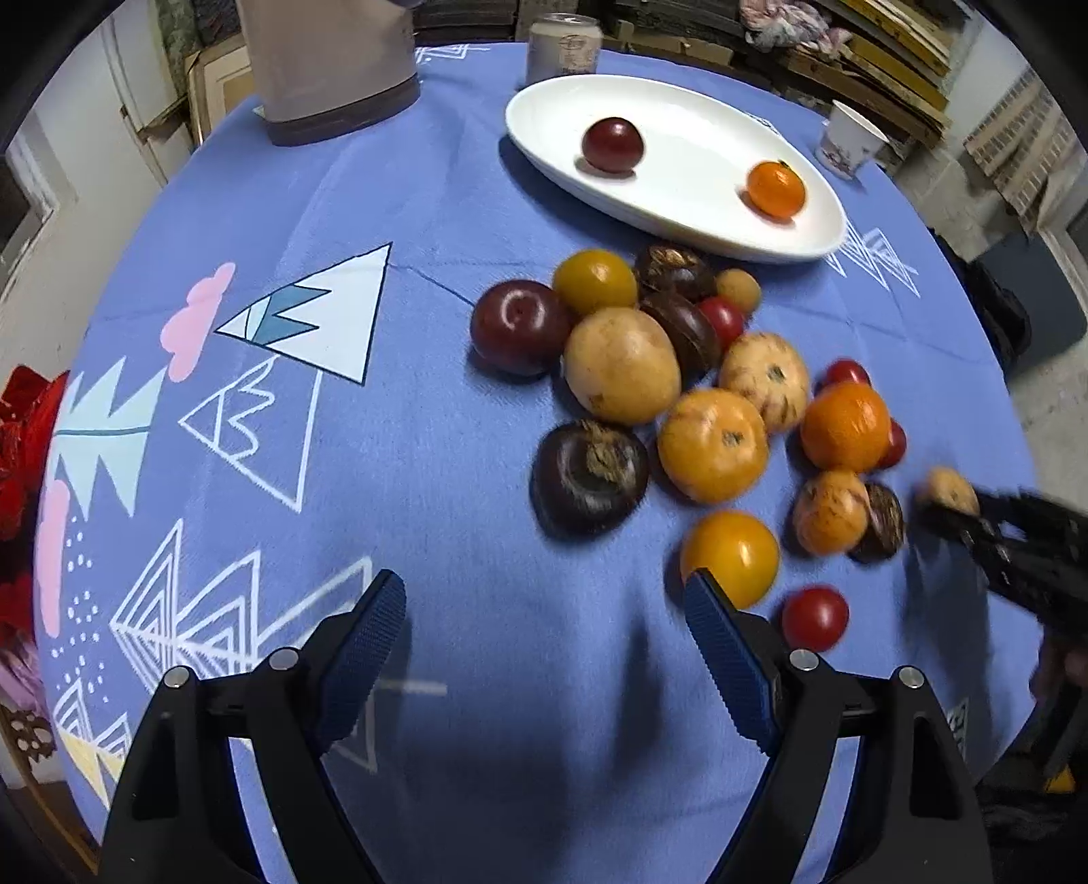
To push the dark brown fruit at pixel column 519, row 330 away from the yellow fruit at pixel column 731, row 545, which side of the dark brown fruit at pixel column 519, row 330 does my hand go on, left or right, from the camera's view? right
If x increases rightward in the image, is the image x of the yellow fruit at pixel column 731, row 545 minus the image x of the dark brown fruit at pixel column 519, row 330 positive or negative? positive
